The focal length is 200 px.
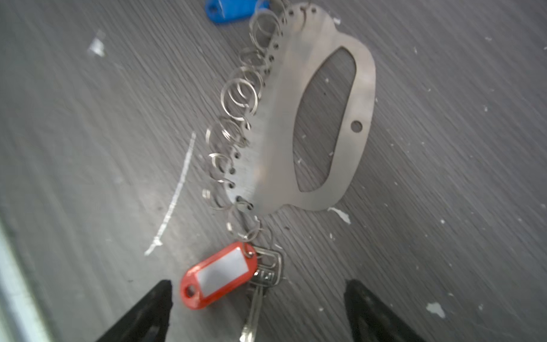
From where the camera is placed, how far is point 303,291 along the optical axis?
122 mm

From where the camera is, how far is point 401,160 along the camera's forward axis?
0.141 meters

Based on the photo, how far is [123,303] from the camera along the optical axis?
0.112 m

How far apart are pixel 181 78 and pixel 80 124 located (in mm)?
74

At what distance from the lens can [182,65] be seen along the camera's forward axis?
0.141 meters

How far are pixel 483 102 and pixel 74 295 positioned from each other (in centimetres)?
29.5

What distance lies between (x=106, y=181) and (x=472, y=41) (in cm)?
27.7

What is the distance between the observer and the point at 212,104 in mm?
138

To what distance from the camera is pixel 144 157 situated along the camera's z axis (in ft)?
0.418

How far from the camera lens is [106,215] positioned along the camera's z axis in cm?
11.9

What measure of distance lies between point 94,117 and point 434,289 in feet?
0.799

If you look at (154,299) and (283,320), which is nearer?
(154,299)

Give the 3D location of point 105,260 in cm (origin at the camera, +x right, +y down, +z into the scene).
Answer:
(-10.3, 5.2, 11.5)

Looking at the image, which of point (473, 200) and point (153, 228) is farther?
point (473, 200)

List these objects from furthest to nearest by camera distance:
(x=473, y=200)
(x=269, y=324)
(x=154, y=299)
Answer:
(x=473, y=200) > (x=269, y=324) > (x=154, y=299)

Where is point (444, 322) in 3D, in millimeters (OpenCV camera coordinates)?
(102, 85, 126)

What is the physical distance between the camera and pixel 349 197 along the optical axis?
13.4 centimetres

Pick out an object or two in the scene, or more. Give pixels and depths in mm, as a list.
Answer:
- red-tagged key [217,275]: 117 mm
